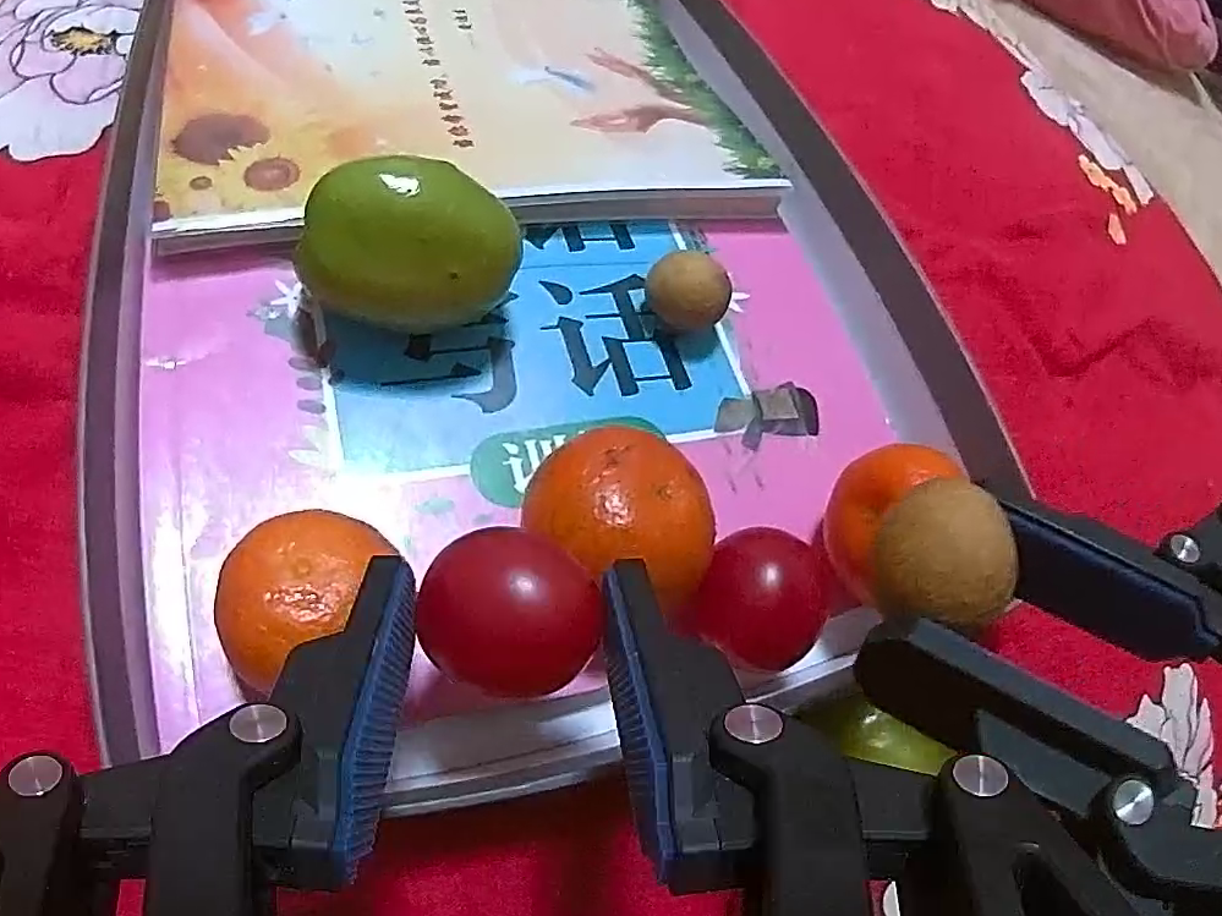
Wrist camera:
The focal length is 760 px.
Estimate the real-world distance between the grey tray at (107, 333) and the small brown fruit at (689, 290). Answer in cm. Answer: 14.7cm
the red tomato or the grey tray nearer to camera Answer: the red tomato
Tell me which of the small brown fruit and the green mango sits nearer to the lens. Answer: the green mango
How distant is the green mango at (406, 243) from the red tomato at (508, 610) in cm? Answer: 8.8cm
Width of the green mango greater than 3cm? Answer yes or no. Answer: yes
Judging by the image, how wide do you think the small brown fruit is in cm? Answer: 2.5cm
